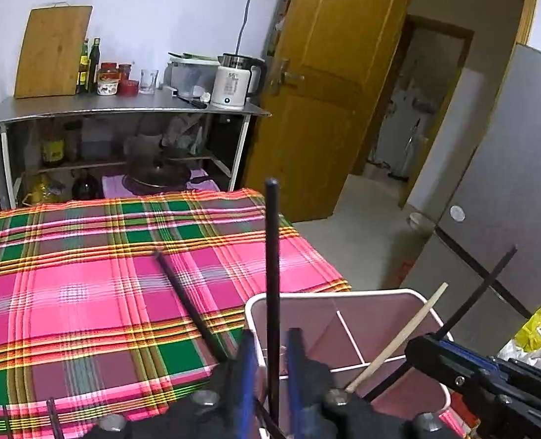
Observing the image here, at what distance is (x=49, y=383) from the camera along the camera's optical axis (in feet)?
0.622

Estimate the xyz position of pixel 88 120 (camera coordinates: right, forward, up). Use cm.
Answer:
(-81.2, 114.8, 47.4)

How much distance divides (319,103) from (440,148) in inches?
63.10

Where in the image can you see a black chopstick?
[271, 276]

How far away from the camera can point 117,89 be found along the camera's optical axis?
114.8 cm

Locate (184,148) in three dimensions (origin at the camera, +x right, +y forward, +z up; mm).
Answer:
(-430, 1471, 368)

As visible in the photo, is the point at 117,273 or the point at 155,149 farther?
the point at 155,149

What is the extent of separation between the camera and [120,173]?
1325 millimetres

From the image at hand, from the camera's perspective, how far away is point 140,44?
1195 millimetres

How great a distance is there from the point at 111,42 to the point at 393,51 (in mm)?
1587

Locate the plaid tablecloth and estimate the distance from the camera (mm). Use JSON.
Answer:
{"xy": [25, 291], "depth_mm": 260}

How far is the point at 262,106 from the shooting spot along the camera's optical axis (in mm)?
1378

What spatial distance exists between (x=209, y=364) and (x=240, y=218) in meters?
0.287

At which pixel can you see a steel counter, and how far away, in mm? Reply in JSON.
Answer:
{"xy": [115, 105], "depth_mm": 974}

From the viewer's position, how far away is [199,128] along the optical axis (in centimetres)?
145.6

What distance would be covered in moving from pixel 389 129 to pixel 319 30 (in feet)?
7.908

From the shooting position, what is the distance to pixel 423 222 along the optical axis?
8.364ft

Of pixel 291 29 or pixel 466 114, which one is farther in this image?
pixel 466 114

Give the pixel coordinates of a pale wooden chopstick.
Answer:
[402,338]

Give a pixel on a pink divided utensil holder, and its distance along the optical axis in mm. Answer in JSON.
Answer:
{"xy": [323, 299], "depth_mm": 195}

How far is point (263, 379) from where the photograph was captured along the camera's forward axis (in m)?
0.135
